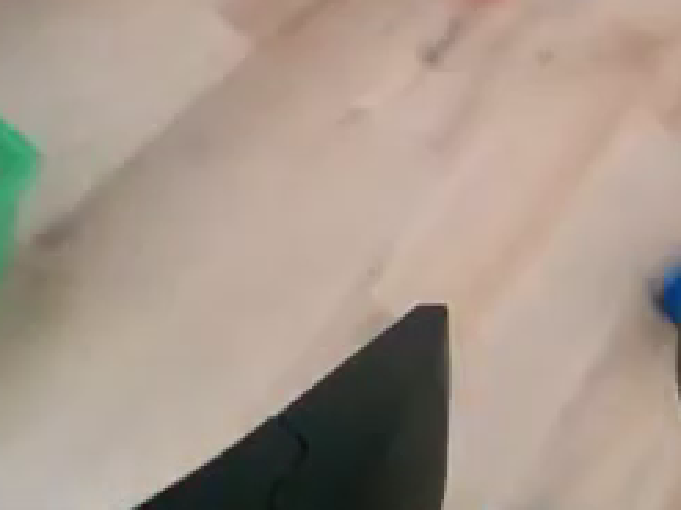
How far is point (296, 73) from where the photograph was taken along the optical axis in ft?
1.167

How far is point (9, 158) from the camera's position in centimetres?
26.7

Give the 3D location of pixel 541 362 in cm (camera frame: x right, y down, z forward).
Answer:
(7.2, 3.9, 31.7)

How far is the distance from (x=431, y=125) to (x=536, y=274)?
0.073m

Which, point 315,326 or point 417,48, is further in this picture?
point 417,48

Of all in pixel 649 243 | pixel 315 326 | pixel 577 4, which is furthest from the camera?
pixel 577 4

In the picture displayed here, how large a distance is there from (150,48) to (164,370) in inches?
4.98

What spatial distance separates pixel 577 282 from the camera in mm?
333

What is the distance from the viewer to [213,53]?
0.354m

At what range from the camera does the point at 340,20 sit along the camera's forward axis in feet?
1.213

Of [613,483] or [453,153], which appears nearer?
[613,483]

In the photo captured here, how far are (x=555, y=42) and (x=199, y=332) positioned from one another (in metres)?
0.198

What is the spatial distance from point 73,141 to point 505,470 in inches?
7.38

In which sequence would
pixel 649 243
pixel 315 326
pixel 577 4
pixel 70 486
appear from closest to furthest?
pixel 70 486 < pixel 315 326 < pixel 649 243 < pixel 577 4

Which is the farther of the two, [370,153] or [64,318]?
[370,153]

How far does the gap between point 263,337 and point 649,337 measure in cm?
14.2

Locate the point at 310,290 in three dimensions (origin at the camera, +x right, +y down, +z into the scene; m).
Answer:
(-0.009, 0.012, 0.318)

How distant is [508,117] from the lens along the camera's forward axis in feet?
1.185

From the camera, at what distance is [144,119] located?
0.337 metres

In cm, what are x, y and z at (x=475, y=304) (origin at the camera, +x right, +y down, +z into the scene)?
(5.0, 1.8, 32.3)

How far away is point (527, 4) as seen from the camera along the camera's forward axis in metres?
0.389

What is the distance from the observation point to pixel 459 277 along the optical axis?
1.074 feet

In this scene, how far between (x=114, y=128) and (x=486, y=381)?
160 millimetres
